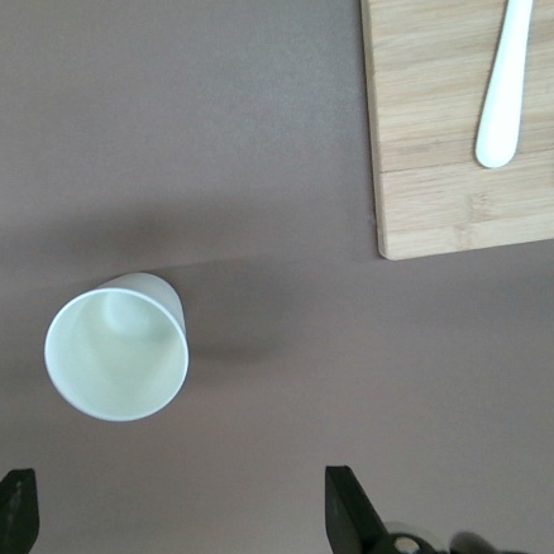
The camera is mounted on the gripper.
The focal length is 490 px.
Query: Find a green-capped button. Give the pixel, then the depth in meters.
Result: I don't see any green-capped button in this image.
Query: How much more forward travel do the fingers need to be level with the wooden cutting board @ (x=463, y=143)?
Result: ~0.141 metres.
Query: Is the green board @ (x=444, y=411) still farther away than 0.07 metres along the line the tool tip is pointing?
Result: I don't see any green board in this image.
